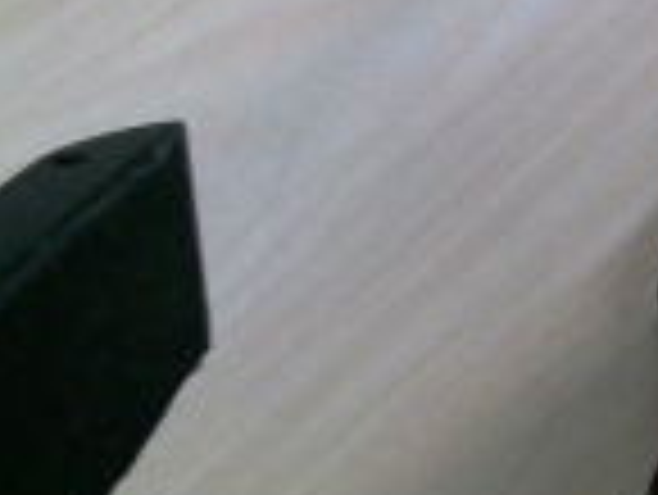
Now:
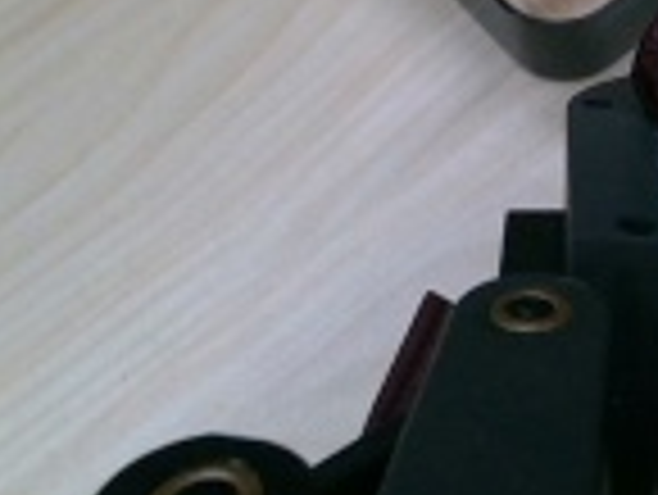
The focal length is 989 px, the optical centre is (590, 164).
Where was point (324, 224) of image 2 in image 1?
out of view
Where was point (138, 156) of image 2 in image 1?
out of view
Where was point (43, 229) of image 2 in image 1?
out of view
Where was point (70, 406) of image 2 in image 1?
out of view
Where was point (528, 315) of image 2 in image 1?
on the gripper
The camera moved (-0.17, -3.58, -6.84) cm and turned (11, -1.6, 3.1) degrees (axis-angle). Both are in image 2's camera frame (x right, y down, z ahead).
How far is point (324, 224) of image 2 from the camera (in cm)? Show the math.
Match in image 1: out of view, so can't triangulate
Depth by eye: about 25.5 cm
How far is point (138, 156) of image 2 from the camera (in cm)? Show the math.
Match in image 1: out of view, so can't triangulate
Depth by eye: about 26.6 cm
